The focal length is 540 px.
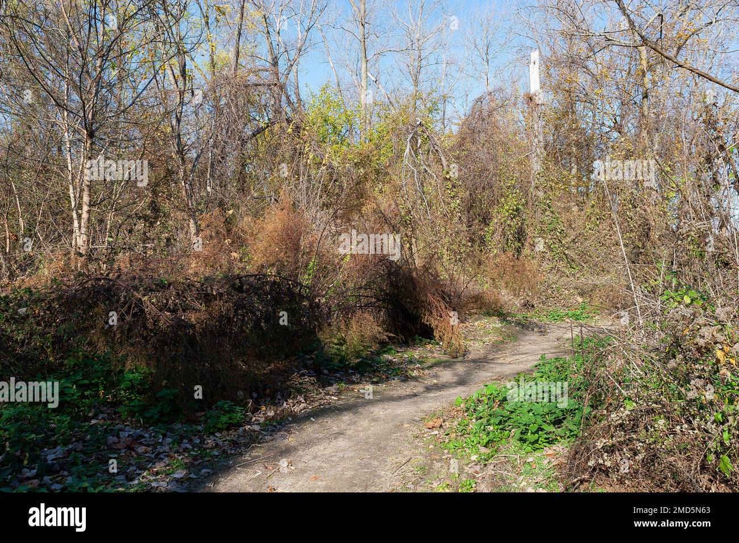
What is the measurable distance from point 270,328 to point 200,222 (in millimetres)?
5215

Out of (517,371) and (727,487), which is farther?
(517,371)

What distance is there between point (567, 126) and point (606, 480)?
645 inches

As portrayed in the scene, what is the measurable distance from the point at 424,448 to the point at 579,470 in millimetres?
1547

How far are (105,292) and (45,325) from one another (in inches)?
32.3

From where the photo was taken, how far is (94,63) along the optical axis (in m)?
8.90

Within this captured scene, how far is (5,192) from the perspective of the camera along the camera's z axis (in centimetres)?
1112

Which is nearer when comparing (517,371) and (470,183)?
(517,371)

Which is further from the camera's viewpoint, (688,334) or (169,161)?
(169,161)

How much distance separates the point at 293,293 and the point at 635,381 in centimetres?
495

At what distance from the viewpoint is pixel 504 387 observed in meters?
5.92

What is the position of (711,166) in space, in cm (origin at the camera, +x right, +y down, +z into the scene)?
(362, -111, 568)

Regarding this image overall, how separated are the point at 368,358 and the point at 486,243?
30.5 ft

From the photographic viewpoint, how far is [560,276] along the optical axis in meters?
16.0

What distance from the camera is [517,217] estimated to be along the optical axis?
57.2ft

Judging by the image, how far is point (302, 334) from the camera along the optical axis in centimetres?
823

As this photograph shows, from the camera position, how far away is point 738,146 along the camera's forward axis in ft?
17.9

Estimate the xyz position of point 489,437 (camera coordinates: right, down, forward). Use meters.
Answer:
(1.11, 1.55, 5.00)

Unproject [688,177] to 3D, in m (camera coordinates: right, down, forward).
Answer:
(3.02, -0.89, 5.09)

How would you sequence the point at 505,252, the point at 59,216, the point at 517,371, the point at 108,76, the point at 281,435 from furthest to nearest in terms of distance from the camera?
the point at 505,252 → the point at 59,216 → the point at 108,76 → the point at 517,371 → the point at 281,435

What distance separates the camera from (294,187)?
12.0 meters

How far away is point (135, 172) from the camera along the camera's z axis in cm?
1195
